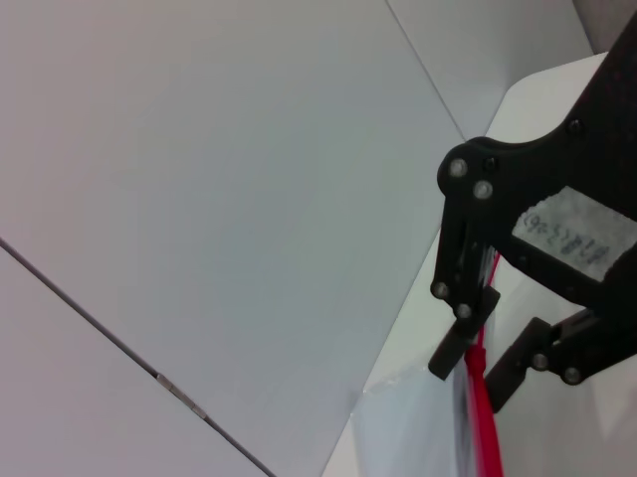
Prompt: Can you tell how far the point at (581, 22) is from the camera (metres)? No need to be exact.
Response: 0.86 m

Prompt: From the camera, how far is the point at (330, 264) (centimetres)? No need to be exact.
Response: 48 cm

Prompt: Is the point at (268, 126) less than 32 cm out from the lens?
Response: No

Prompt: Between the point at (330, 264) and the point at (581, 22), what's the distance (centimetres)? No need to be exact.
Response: 62 cm

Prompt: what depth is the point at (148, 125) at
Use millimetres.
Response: 373 mm

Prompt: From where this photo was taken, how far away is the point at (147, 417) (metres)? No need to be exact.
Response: 0.36 m

